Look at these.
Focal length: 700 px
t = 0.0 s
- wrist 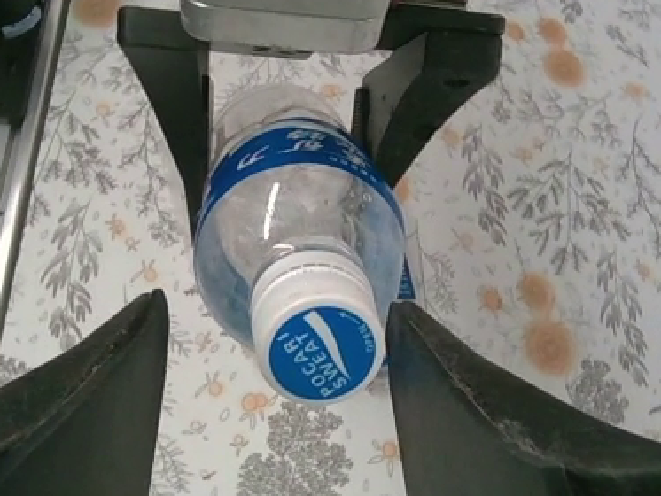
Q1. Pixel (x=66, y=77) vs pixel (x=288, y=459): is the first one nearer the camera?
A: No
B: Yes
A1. A

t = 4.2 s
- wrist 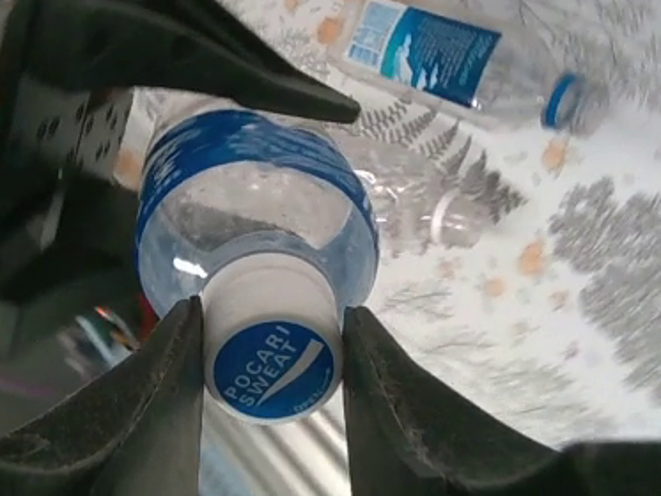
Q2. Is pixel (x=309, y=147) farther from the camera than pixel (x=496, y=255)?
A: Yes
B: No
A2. B

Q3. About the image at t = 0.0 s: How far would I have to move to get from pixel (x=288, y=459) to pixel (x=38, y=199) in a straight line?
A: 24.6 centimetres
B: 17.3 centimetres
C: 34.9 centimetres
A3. A

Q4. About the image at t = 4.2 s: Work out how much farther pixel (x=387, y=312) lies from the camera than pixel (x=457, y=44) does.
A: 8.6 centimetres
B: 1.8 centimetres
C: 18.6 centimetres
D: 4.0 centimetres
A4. A

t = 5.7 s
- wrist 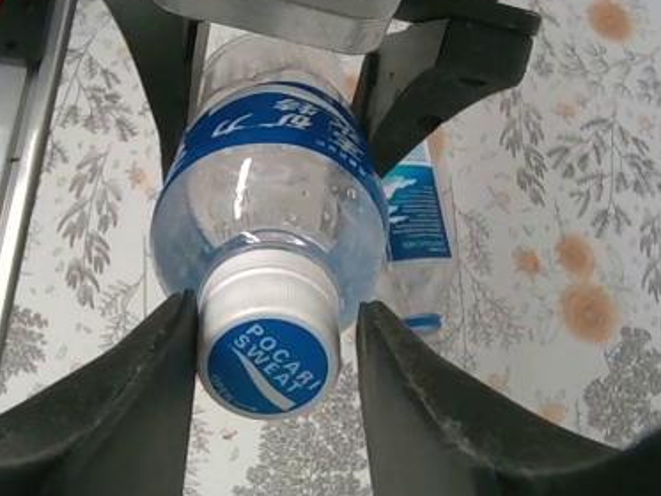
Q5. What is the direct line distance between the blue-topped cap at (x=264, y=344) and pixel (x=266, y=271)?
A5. 1.6 centimetres

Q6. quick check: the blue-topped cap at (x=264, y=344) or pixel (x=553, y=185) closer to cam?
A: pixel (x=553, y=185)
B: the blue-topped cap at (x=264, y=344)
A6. B

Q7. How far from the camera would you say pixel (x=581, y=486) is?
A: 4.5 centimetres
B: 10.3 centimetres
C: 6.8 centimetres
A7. A

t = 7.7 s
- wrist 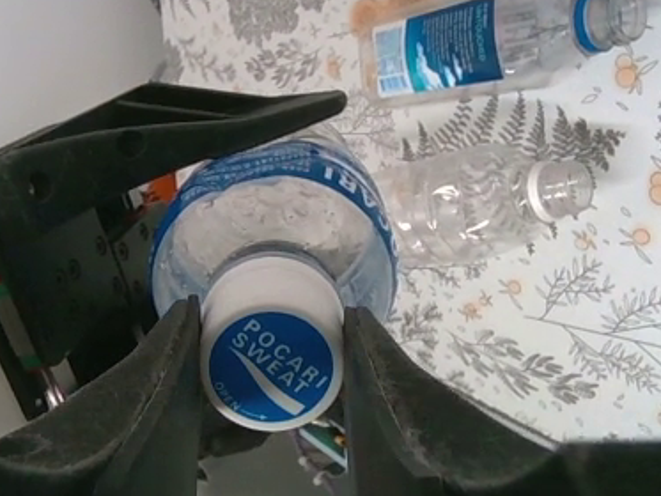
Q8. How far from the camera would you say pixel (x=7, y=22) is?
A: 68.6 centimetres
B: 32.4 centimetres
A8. A

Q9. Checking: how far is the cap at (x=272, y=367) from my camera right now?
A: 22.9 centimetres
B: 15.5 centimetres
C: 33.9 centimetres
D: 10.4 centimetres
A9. D

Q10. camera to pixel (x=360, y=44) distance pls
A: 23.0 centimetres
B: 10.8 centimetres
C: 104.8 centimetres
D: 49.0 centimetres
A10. D

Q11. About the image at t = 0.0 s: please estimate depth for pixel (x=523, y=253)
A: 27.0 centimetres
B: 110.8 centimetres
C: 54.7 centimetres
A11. C

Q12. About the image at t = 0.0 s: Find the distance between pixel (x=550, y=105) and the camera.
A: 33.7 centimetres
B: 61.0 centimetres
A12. B

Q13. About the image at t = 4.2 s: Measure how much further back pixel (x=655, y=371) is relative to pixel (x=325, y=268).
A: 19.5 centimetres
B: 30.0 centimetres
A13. A

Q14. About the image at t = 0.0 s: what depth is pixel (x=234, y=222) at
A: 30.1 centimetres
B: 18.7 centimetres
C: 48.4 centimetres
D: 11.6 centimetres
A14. B

